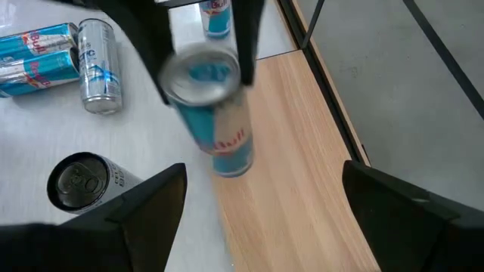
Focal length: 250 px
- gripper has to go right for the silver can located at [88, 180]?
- No
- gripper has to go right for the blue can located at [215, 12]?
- No
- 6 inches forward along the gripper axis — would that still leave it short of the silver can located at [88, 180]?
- No
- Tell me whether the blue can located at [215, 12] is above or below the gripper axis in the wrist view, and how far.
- 4 inches up
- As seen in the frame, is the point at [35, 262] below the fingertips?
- Yes
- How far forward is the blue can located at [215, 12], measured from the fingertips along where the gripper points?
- About 14 inches
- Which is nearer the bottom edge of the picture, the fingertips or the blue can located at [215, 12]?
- The fingertips
